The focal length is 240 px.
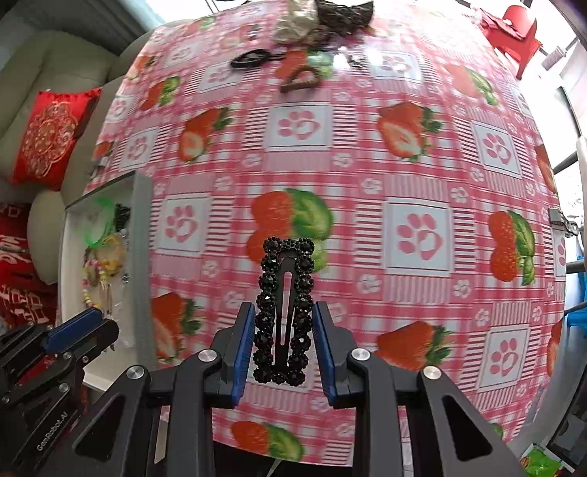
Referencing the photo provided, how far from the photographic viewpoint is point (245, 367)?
0.263 ft

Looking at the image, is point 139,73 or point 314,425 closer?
point 314,425

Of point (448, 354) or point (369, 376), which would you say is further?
point (448, 354)

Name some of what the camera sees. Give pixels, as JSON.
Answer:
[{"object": "black beaded hair clip", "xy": [284, 307]}]

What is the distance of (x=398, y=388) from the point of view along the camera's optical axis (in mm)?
65

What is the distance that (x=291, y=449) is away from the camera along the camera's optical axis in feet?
0.61

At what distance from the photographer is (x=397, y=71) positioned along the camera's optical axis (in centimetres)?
25.5

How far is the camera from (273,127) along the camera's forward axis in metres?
0.27

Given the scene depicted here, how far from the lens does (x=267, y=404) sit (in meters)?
0.21

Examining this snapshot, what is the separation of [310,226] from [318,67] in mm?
234

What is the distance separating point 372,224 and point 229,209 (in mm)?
148

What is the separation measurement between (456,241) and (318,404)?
211mm

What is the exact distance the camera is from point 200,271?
9.71 inches

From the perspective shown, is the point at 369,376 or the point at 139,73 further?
the point at 139,73

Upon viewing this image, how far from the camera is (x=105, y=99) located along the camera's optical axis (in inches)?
21.08

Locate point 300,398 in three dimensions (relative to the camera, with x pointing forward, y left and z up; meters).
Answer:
(0.202, -0.008, -0.156)

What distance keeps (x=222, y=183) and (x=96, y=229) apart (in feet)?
0.77

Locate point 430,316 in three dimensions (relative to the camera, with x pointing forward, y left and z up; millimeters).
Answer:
(195, -130, -72)
